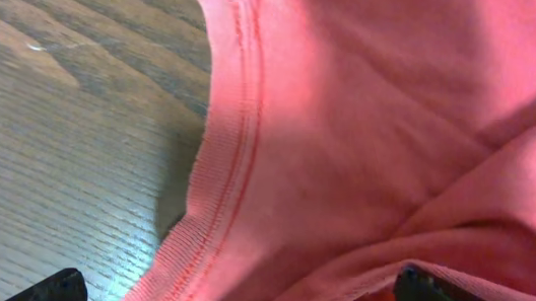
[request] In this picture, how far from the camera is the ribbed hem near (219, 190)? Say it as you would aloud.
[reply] fourteen centimetres
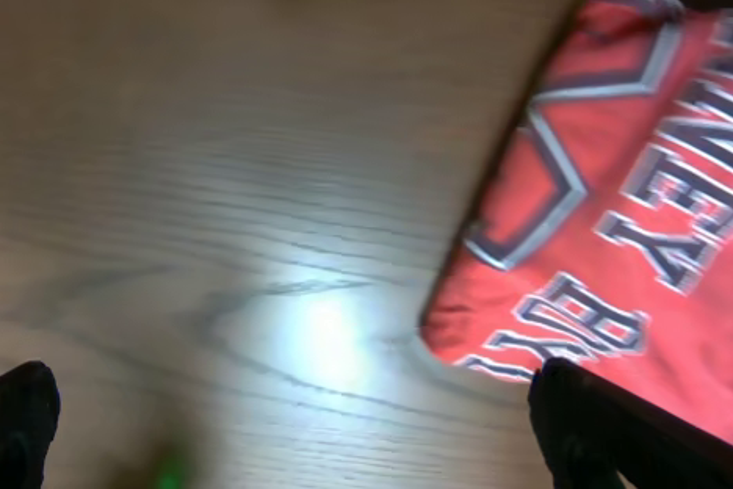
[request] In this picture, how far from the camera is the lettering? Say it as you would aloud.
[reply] nineteen centimetres
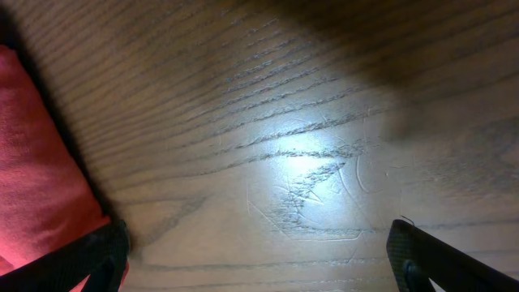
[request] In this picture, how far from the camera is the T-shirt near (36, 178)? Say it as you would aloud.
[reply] fifteen centimetres
